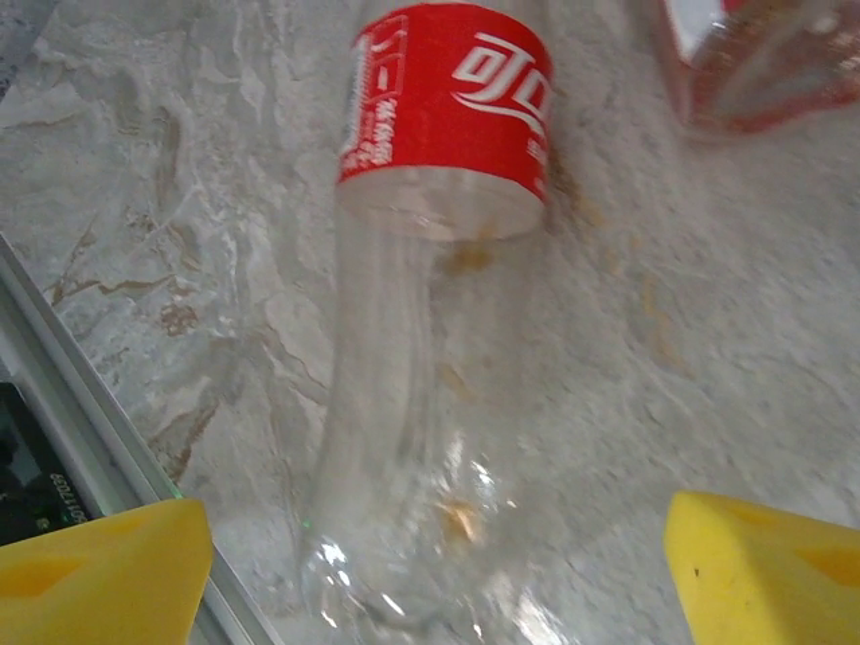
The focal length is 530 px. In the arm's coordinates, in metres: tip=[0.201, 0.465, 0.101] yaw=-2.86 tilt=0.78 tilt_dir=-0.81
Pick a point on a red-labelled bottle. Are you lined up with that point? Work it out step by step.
Red-labelled bottle: at (437, 257)
Going straight down, the gripper lands at: (543, 487)
Error right in the image ≈ -0.033 m
Error up in the image ≈ 0.080 m
Image right, in the arm's axes = (cos(yaw), sin(yaw)) = (cos(-2.86), sin(-2.86)) = (-0.961, -0.278)
Image up, in the arm's axes = (-sin(yaw), cos(yaw)) = (0.278, -0.961)
Move = error right × image right + error up × image up = -0.033 × (-0.961, -0.278) + 0.080 × (0.278, -0.961) = (0.054, -0.068) m
Goal = tip + move = (0.201, 0.465) + (0.054, -0.068) = (0.255, 0.397) m
Distance to move = √(0.054² + (-0.068)²) = 0.087 m
Lined up (within 0.02 m)? 0.087 ≥ 0.02, so no
